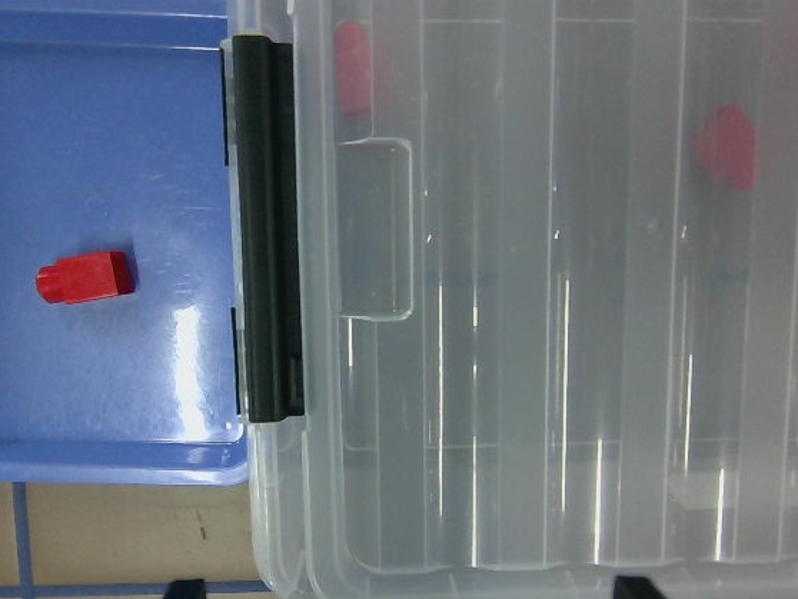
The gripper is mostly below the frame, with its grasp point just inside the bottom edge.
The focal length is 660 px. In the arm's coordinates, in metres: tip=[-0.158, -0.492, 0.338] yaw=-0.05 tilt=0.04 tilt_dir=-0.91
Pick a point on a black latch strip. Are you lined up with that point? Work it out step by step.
Black latch strip: pixel (262, 63)
Where the gripper would land: (368, 363)
Gap right in the picture ≈ -0.051 m
Gap up in the picture ≈ 0.166 m
Picture right, in the arm's axes = (cos(yaw), sin(yaw)) = (cos(-0.05), sin(-0.05)) = (0.999, -0.050)
Picture up, in the arm's axes = (-sin(yaw), cos(yaw)) = (0.050, 0.999)
Move = gap right * picture right + gap up * picture up = -0.051 * (0.999, -0.050) + 0.166 * (0.050, 0.999) = (-0.043, 0.168) m
Target = tip + move = (-0.158, -0.492) + (-0.043, 0.168) = (-0.201, -0.324) m
Distance to move = sqrt((-0.043)^2 + 0.168^2) = 0.173 m
Lined up (within 0.02 m)? 0.173 >= 0.02, so no
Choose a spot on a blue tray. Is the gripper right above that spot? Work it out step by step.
Blue tray: pixel (62, 122)
Where the gripper would land: (368, 363)
Gap right in the picture ≈ -0.212 m
Gap up in the picture ≈ 0.175 m
Picture right, in the arm's axes = (cos(yaw), sin(yaw)) = (cos(-0.05), sin(-0.05)) = (0.999, -0.050)
Picture up, in the arm's axes = (-sin(yaw), cos(yaw)) = (0.050, 0.999)
Move = gap right * picture right + gap up * picture up = -0.212 * (0.999, -0.050) + 0.175 * (0.050, 0.999) = (-0.203, 0.185) m
Target = tip + move = (-0.158, -0.492) + (-0.203, 0.185) = (-0.361, -0.307) m
Distance to move = sqrt((-0.203)^2 + 0.185^2) = 0.275 m
Lined up (within 0.02 m)? 0.275 >= 0.02, so no
